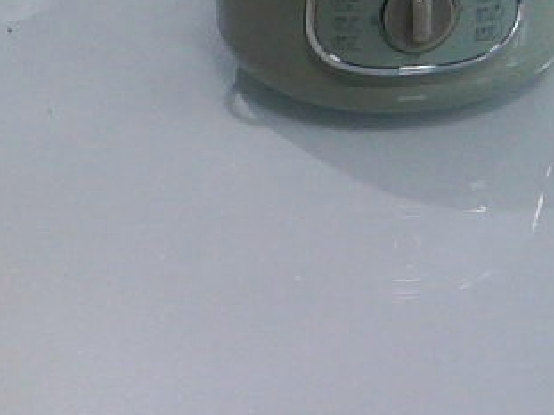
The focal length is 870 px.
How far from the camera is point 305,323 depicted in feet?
1.408

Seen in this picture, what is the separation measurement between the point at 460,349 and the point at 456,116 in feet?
0.687

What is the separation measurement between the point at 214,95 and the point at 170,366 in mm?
253

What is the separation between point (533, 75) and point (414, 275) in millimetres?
184

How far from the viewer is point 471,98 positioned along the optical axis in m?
0.553

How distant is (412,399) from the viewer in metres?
0.388

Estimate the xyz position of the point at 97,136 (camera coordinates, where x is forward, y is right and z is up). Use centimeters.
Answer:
(58.0, -11.9, 4.7)

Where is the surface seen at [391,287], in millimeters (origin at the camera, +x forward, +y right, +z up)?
(447, 58, -41)

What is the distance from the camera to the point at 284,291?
17.68 inches

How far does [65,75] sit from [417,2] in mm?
281

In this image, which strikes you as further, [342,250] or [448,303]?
[342,250]

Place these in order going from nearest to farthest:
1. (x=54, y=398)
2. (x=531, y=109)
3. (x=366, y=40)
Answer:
(x=54, y=398), (x=366, y=40), (x=531, y=109)

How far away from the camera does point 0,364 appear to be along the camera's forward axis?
41.9cm

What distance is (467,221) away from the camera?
487 mm

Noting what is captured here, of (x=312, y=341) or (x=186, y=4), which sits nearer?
(x=312, y=341)

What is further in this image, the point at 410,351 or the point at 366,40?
the point at 366,40

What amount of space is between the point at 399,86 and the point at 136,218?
17.5cm

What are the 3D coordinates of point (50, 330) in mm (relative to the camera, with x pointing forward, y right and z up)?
(437, -114, -62)

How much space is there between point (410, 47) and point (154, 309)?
208 millimetres

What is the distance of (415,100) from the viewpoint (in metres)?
0.542

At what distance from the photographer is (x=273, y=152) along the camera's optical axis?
21.78 inches

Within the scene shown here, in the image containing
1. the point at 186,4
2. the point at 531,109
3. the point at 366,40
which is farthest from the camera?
the point at 186,4

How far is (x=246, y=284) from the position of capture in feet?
1.496
